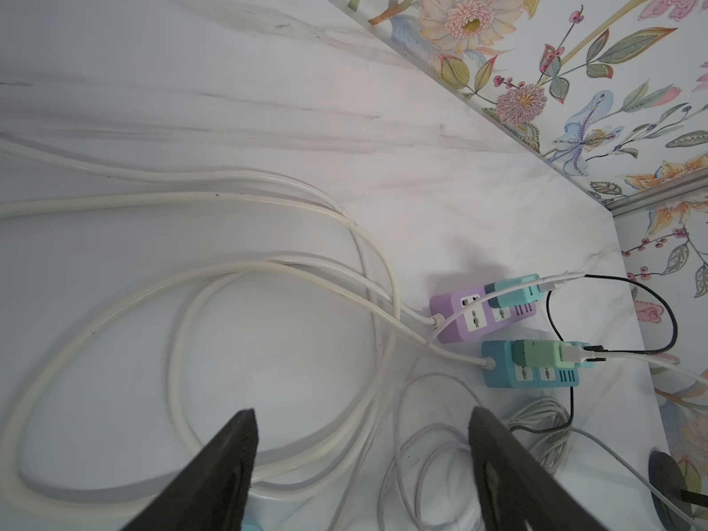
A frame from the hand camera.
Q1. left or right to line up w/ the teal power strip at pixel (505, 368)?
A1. Right.

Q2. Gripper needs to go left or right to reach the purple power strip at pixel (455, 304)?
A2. Right.

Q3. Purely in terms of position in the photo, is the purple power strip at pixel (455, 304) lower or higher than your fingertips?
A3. Higher.

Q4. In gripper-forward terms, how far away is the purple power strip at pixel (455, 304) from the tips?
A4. 7.5 inches.

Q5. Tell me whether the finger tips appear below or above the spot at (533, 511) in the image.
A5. Above.

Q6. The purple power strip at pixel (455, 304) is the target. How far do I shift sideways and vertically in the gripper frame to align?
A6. 3.7 inches to the right, 3.5 inches down.

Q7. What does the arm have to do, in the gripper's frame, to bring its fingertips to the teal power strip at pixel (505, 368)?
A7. 6.1 inches to the right, 6.3 inches down, 7.0 inches forward.

